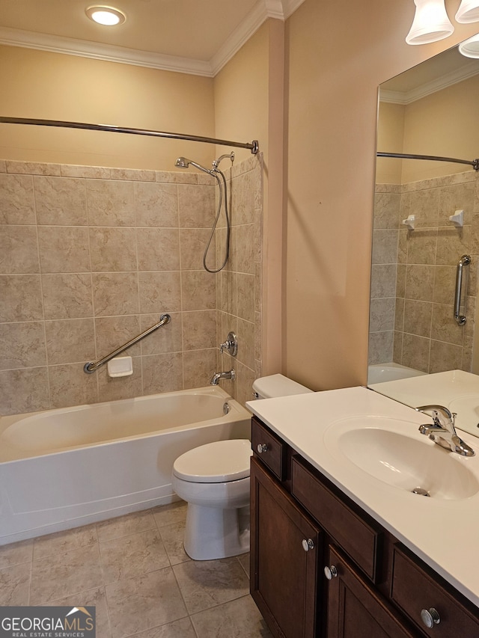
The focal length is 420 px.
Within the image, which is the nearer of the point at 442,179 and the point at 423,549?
the point at 423,549

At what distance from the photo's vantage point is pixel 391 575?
90 centimetres

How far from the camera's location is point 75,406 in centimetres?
283

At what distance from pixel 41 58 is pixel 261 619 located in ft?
10.5

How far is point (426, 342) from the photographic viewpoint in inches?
57.7

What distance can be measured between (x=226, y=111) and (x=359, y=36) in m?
1.28

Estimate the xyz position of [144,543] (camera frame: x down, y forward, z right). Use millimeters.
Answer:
(1157, 2154, -492)

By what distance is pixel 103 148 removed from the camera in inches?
108

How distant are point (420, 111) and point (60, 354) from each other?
2442 mm

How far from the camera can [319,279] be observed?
79.7 inches

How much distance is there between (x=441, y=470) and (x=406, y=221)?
84 centimetres

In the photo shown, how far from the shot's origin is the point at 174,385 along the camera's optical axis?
3.12 meters

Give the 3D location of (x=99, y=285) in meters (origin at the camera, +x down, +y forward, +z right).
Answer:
(-0.23, 2.81, -0.94)

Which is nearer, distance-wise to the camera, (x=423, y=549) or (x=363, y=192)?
(x=423, y=549)

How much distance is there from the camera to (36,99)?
8.42 feet

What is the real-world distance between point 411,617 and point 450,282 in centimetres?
94

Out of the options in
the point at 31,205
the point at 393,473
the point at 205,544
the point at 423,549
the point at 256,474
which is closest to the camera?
the point at 423,549

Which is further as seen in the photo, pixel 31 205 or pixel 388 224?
pixel 31 205

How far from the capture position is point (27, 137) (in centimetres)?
256

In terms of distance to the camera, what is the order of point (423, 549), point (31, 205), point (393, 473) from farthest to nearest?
1. point (31, 205)
2. point (393, 473)
3. point (423, 549)

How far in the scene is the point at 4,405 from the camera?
2672mm

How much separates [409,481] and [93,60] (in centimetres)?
292

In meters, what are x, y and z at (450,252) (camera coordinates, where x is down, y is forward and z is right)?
(-0.21, 1.34, 0.68)
